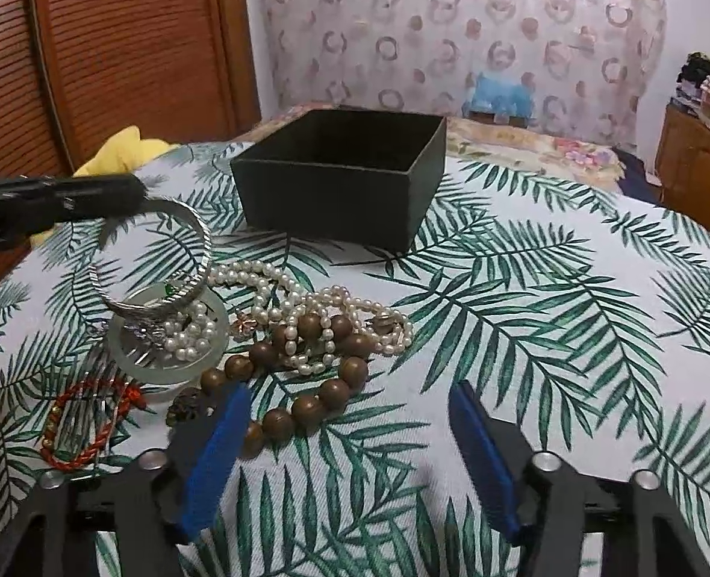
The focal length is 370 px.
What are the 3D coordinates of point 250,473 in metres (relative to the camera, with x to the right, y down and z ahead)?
(-0.044, 0.077, 0.138)

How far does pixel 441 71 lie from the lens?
1.77 metres

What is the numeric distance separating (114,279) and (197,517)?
243 mm

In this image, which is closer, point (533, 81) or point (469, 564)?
point (469, 564)

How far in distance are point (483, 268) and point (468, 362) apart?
7.3 centimetres

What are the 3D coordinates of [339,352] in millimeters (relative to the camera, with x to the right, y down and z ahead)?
(-7, 30, 176)

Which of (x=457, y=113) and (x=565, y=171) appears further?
(x=457, y=113)

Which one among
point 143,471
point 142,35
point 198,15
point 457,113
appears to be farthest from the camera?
point 457,113

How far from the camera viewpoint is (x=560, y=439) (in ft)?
0.44

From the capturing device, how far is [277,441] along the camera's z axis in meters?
0.15

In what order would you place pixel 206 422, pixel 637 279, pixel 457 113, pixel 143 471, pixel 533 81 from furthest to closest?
pixel 457 113 > pixel 533 81 > pixel 637 279 > pixel 206 422 > pixel 143 471

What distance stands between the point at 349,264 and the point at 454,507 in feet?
0.51

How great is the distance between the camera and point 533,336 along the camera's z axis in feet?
0.59

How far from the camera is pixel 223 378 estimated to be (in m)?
0.17

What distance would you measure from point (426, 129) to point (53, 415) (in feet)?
1.12

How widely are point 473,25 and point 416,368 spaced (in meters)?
2.07

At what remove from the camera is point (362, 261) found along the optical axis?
0.775 feet

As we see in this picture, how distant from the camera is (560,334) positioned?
17.9 cm

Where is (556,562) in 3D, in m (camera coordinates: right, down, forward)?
(0.035, 0.046, 0.043)

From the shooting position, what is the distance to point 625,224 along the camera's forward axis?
0.826 feet

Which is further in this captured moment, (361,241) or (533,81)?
(533,81)

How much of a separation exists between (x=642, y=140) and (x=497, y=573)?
2293 millimetres

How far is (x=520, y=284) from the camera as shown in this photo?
20.9cm
